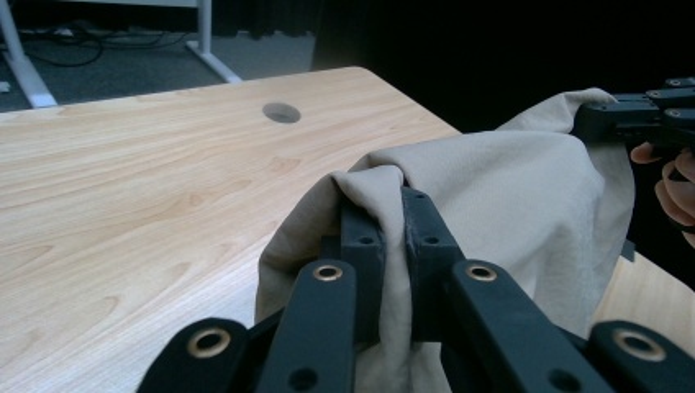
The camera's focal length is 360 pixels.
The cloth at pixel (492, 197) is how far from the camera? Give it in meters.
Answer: 0.14 m
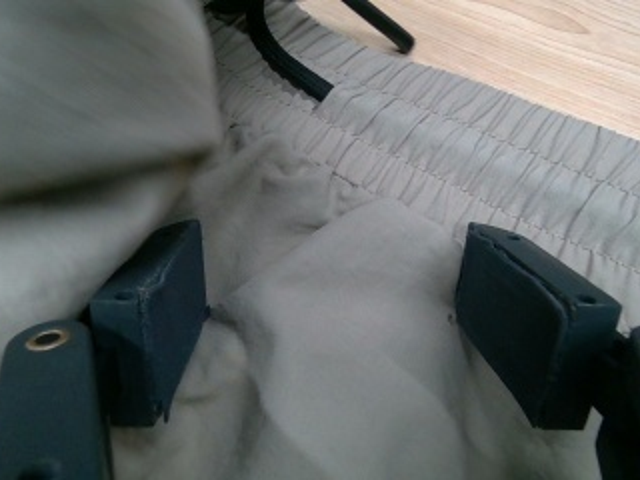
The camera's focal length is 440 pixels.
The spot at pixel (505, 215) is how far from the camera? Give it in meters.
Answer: 0.12 m
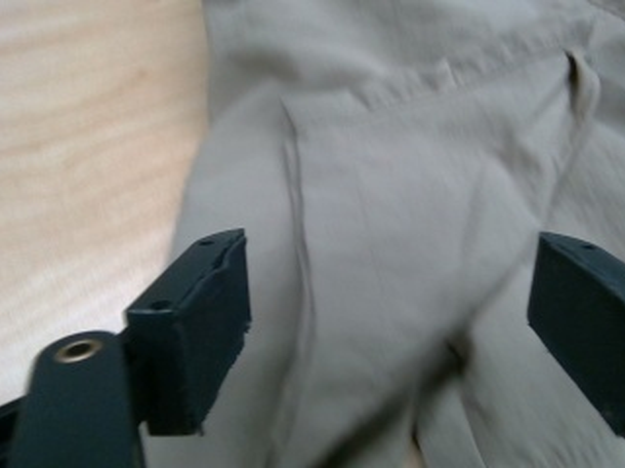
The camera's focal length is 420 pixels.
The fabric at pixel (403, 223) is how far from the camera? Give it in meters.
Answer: 0.16 m
